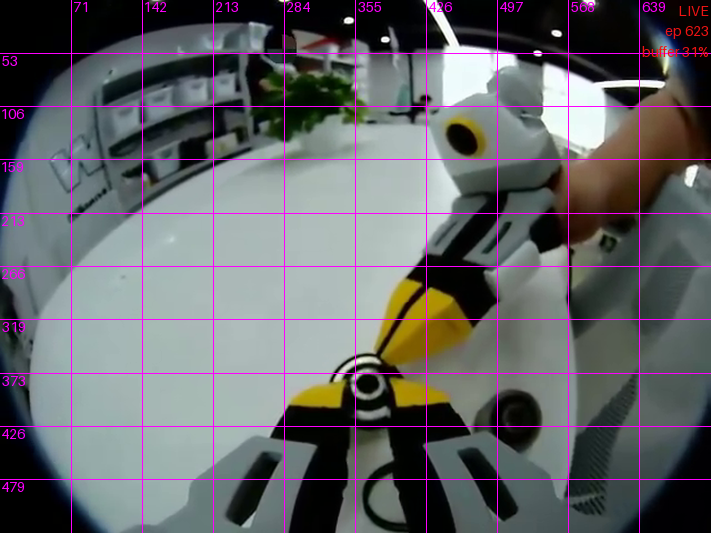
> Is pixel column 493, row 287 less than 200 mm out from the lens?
Yes
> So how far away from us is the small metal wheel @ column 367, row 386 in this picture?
121 mm
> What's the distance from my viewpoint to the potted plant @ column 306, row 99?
514 mm
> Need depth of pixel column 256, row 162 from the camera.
724 mm
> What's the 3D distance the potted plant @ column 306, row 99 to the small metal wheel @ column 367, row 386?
693 mm
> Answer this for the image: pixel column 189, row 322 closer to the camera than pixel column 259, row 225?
Yes
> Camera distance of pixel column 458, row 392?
130 mm
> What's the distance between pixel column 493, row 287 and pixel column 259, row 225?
316 mm
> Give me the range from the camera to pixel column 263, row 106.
517 mm
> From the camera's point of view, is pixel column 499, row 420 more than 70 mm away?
Yes
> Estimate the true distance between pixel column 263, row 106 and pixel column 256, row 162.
245 mm
